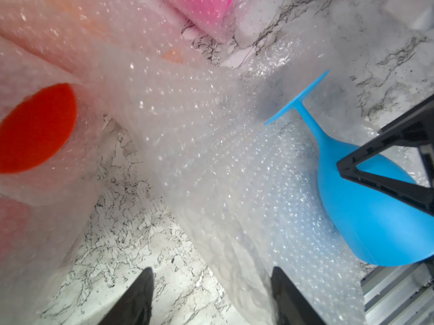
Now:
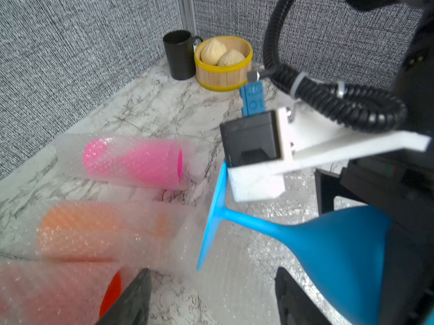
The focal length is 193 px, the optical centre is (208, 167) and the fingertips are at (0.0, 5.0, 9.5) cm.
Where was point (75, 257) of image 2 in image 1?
out of view
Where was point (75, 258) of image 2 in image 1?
out of view
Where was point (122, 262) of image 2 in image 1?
[77, 78]
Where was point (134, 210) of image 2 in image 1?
[130, 15]
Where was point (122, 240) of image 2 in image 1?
[91, 49]
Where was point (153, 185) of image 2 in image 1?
[178, 0]
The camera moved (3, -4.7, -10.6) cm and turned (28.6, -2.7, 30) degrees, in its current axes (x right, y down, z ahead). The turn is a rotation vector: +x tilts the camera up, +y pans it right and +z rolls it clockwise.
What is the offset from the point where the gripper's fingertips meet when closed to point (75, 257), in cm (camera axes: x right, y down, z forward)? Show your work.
In image 1: out of view, so can't triangulate
Depth by eye ≈ 25.7 cm
Right of the camera ≈ -17.9 cm
Down from the camera ≈ 11.2 cm
Offset = (right, down, depth) - fingertips = (-17.9, 11.2, 25.7) - (0.0, 5.0, 9.5) = (-17.9, 6.2, 16.2) cm
Between the fingers? no
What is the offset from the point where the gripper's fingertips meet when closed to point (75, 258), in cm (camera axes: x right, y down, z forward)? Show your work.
In image 1: out of view, so can't triangulate
Depth by eye ≈ 25.7 cm
Right of the camera ≈ -17.9 cm
Down from the camera ≈ 11.4 cm
Offset = (right, down, depth) - fingertips = (-17.9, 11.4, 25.7) - (0.0, 5.0, 9.5) = (-17.9, 6.4, 16.2) cm
Between the fingers? no
